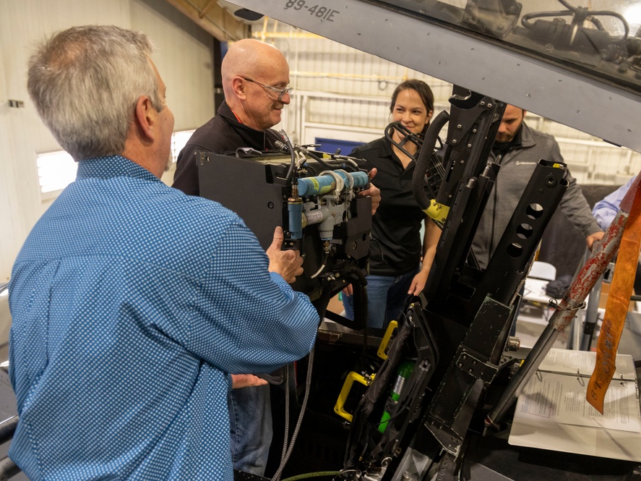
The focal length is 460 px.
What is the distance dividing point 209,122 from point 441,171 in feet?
3.47

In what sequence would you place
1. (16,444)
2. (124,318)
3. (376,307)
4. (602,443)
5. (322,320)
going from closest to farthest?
(124,318)
(16,444)
(602,443)
(322,320)
(376,307)

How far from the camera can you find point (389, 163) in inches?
107

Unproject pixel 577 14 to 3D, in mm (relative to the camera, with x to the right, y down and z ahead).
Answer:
(590, -518, 1052)

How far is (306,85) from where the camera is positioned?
7.83 meters

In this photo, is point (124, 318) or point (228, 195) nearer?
point (124, 318)

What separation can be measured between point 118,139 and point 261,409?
119 cm

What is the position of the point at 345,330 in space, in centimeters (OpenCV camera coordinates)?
(12, 44, 224)

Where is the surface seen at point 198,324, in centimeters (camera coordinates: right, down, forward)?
(-25, 17, 93)

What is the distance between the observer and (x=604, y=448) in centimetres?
136

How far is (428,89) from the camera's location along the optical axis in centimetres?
269

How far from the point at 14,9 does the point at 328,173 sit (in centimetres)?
432

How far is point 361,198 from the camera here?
1814mm

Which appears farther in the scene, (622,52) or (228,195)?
(228,195)

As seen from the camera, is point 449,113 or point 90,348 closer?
point 90,348

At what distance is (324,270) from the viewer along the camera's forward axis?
1.72 m

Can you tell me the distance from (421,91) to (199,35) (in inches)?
236

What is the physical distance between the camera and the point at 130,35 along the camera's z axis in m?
0.99

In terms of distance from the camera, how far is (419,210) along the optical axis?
2.75m

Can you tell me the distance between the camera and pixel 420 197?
1500 millimetres

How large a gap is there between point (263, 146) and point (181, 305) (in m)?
1.40

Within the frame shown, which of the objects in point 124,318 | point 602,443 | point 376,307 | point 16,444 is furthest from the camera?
point 376,307

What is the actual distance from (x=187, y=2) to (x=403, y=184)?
535cm
